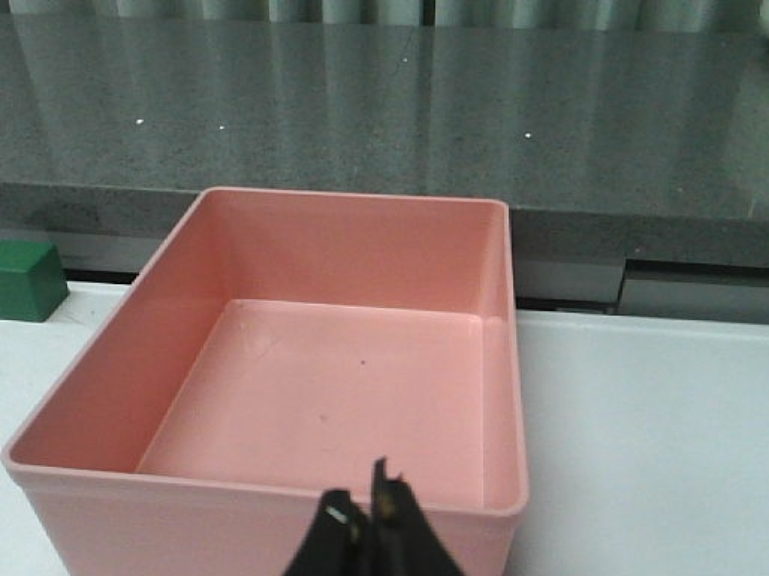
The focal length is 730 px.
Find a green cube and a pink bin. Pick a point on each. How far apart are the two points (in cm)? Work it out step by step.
Green cube: pixel (21, 283), depth: about 58.9 cm
Pink bin: pixel (307, 335), depth: about 58.2 cm
Difference across the image: about 23.1 cm
Depth difference = 58.9 - 58.2 = 0.7 cm
Distance = sqrt(difference across the image^2 + depth difference^2) = sqrt(23.1^2 + 0.7^2) = 23.1 cm
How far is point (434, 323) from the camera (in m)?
0.596
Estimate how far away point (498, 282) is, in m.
0.500
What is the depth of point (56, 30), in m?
1.049
